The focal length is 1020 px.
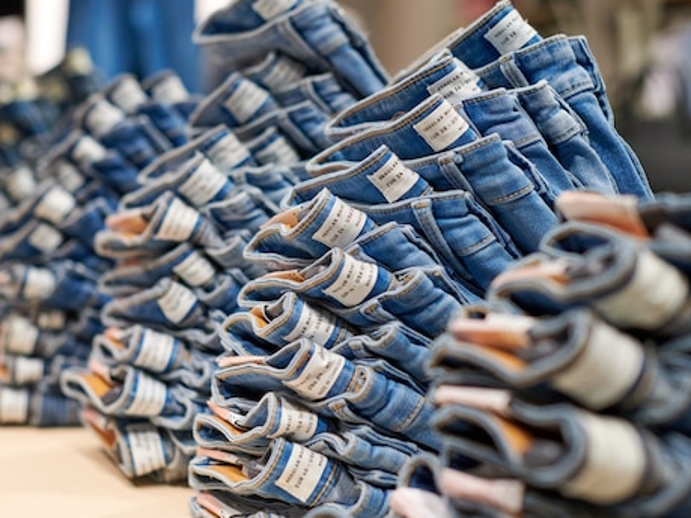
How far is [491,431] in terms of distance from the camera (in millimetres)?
475

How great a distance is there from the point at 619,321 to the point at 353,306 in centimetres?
26

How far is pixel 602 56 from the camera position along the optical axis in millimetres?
3763

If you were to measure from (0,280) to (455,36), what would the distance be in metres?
0.67

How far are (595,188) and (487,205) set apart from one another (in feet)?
0.25

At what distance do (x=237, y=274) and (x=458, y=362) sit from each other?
0.40 meters

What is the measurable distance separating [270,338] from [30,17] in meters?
3.45

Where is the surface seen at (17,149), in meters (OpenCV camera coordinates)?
(-0.49, -0.16, 1.52)

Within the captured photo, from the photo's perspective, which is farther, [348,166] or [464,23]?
[464,23]

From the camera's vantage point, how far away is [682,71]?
10.7ft

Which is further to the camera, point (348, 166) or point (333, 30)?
point (333, 30)

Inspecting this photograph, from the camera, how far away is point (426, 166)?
703mm

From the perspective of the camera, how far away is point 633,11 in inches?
142

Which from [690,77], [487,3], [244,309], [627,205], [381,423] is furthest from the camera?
[487,3]

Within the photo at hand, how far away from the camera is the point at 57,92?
150 cm

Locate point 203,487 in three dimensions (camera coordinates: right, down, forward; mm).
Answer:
(-107, 172, 768)

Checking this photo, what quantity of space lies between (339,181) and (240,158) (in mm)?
239

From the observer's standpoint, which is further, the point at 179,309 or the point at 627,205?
the point at 179,309

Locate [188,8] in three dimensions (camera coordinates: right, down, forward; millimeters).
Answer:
(-279, -446, 1823)

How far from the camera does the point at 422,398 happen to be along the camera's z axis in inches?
26.5

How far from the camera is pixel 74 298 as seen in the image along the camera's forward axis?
1.10 metres

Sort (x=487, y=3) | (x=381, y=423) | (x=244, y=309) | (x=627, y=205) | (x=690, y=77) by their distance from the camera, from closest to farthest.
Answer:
(x=627, y=205) < (x=381, y=423) < (x=244, y=309) < (x=690, y=77) < (x=487, y=3)

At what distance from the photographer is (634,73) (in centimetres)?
340
